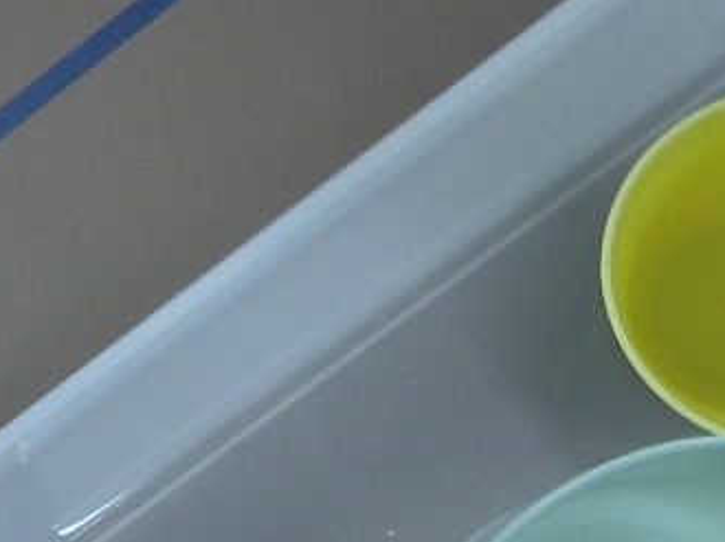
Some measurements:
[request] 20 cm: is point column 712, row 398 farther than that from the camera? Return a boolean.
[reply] True
